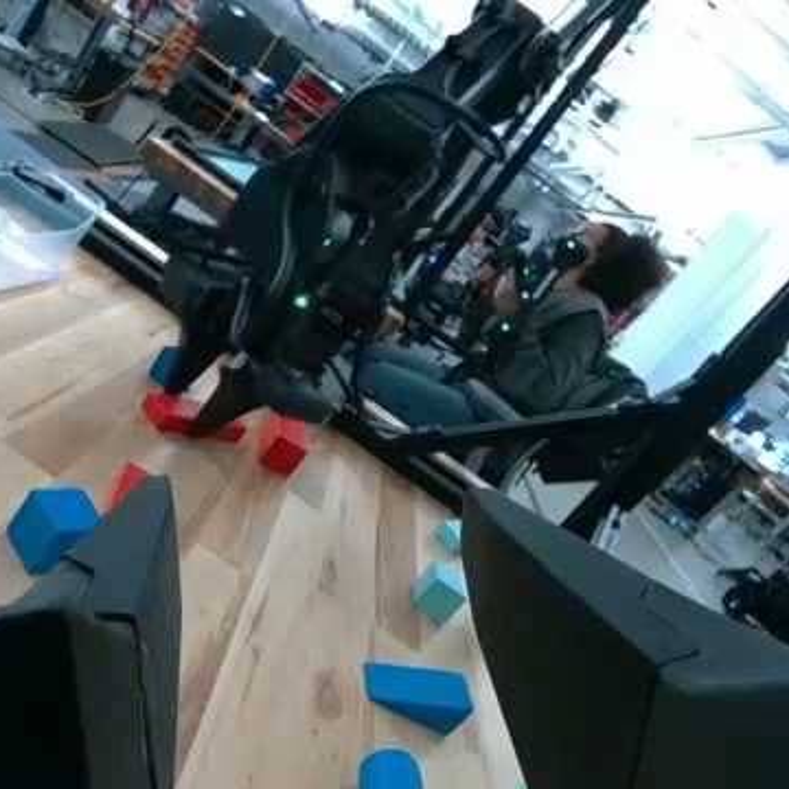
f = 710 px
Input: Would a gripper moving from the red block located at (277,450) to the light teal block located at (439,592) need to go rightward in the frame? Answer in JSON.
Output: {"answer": "yes"}
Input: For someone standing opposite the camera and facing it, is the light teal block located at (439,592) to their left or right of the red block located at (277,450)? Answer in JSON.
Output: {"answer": "left"}
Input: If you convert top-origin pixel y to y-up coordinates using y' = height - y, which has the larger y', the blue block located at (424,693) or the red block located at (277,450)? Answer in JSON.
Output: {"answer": "the red block"}
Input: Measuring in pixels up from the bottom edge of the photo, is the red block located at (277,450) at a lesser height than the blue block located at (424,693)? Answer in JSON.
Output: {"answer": "no"}
